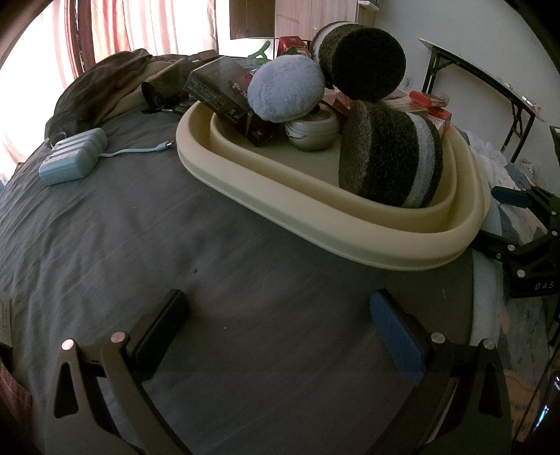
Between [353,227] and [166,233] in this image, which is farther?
[166,233]

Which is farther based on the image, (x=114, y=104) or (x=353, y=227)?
(x=114, y=104)

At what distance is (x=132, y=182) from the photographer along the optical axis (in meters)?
0.153

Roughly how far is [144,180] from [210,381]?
0.157 m

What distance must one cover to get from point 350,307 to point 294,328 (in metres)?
0.030

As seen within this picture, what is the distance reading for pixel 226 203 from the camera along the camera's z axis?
0.138m

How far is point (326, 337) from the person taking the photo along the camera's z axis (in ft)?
0.293

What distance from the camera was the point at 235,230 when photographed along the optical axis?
0.408ft

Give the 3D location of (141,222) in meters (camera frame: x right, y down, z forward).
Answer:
(-0.093, -0.003, 0.127)

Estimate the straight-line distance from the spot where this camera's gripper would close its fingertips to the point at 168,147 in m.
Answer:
0.164

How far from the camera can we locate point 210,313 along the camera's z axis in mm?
95

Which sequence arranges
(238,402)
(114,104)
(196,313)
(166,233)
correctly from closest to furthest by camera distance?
(238,402)
(196,313)
(166,233)
(114,104)

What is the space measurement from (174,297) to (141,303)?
29mm

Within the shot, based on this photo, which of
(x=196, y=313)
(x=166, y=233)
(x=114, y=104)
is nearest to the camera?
(x=196, y=313)

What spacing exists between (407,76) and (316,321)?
2061 millimetres

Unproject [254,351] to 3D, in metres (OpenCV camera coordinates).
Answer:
(-0.010, 0.056, 0.085)

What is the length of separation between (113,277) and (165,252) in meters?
0.041

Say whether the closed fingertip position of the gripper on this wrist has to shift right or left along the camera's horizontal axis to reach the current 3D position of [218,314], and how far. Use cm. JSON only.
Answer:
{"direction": "left", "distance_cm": 2.8}

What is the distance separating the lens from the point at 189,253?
0.115 meters

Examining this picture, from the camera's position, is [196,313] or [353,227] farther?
[196,313]

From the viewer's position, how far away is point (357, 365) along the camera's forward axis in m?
0.080

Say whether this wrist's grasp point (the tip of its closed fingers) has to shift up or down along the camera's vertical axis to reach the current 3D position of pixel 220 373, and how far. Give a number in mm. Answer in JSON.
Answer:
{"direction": "down", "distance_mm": 31}

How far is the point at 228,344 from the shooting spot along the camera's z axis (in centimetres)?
8.6

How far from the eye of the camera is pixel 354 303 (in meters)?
0.099

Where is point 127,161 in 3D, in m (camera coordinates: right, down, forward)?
(-0.154, -0.067, 0.175)

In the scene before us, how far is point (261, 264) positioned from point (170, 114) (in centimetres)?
25.2

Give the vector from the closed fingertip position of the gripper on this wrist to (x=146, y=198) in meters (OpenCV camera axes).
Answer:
(-0.099, -0.056, 0.010)
